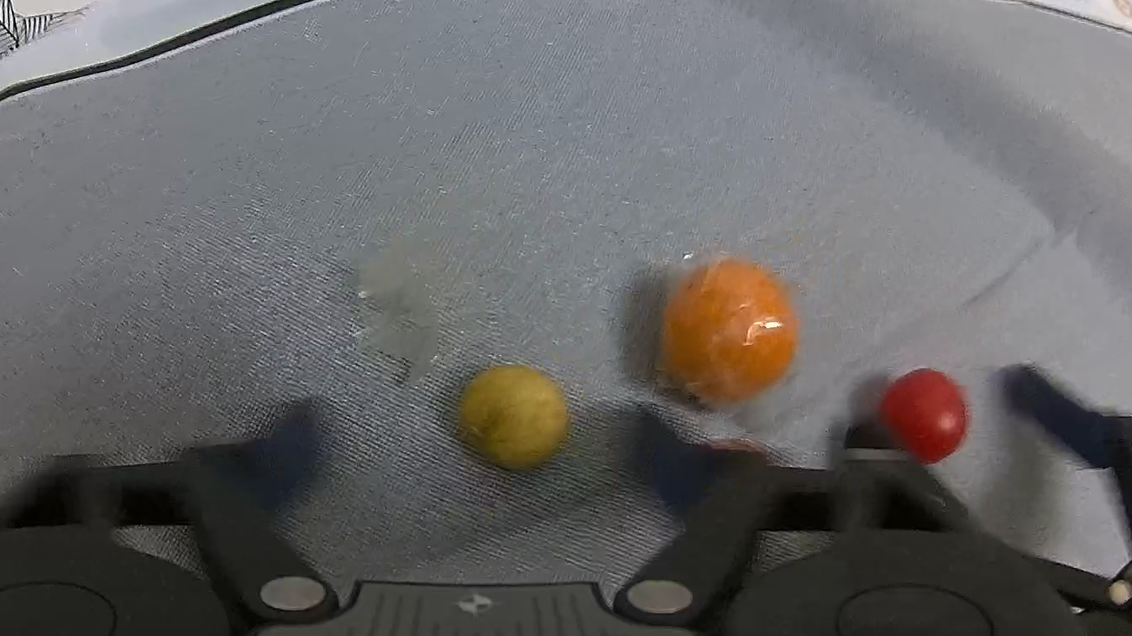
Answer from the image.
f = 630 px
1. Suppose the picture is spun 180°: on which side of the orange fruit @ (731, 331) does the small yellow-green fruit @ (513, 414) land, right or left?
right
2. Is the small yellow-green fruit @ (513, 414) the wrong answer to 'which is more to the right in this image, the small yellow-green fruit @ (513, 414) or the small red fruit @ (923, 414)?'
yes
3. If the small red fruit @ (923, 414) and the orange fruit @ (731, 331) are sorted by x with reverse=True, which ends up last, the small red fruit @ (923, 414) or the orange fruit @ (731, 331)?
the orange fruit
